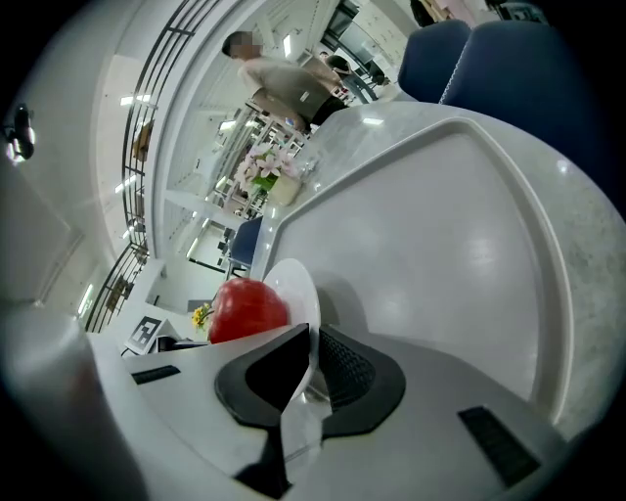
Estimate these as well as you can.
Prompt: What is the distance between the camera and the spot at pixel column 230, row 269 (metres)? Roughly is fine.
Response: 1.20 metres.

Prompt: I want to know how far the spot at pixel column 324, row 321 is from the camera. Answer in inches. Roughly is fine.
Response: 6 inches.

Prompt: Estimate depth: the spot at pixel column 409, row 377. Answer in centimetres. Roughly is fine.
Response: 7 centimetres.

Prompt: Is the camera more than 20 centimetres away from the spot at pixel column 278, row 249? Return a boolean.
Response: True

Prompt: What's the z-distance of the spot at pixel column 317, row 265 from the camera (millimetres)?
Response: 207 millimetres.

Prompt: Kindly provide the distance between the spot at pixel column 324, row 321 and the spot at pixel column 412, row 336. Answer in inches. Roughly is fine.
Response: 4 inches.

